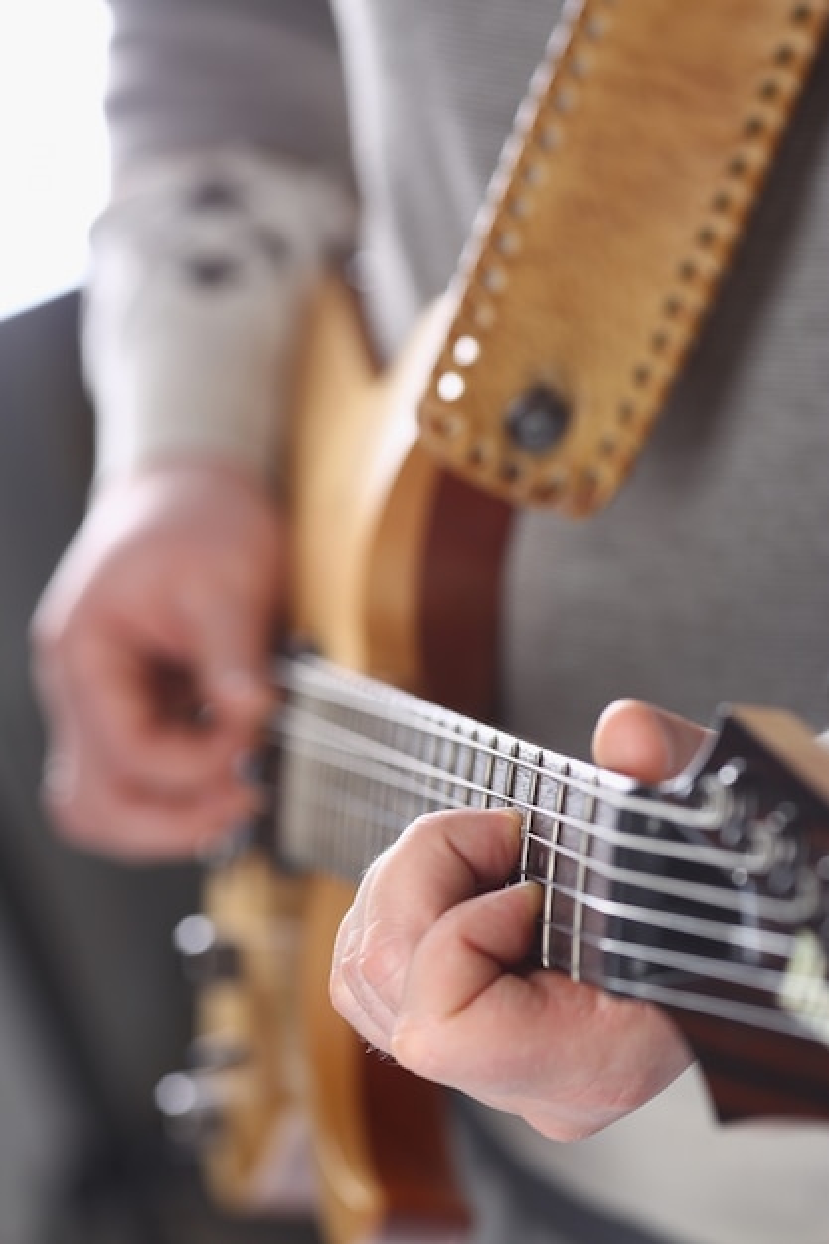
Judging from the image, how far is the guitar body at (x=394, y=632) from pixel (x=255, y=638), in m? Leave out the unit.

0.198

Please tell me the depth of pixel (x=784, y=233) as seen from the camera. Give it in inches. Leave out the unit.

30.6

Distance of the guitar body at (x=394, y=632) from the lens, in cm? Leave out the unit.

102.9

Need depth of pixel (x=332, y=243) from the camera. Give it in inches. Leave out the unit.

54.9

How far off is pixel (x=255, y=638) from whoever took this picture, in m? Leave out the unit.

1.215

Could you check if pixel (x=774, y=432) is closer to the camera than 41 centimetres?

No

